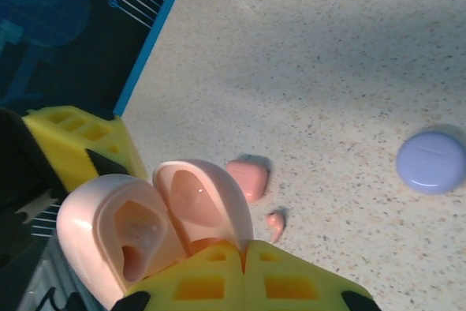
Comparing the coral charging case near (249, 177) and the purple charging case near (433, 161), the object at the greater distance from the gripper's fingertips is the coral charging case.
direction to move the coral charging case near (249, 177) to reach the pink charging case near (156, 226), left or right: left
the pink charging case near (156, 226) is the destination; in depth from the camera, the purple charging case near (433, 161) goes closer
